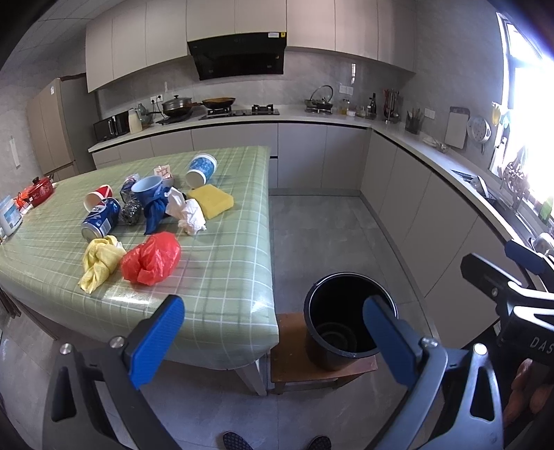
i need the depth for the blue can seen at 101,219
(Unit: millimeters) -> 325 mm or so.
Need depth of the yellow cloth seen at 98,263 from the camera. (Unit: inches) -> 10.0 in or so.
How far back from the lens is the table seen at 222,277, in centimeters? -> The table seen at 222,277 sits about 26.4 cm away.
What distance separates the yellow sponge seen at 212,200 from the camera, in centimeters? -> 38.2 cm, roughly.
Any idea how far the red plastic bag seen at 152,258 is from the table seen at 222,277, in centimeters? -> That's roughly 9.4 cm.
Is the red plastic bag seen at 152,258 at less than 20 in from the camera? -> Yes
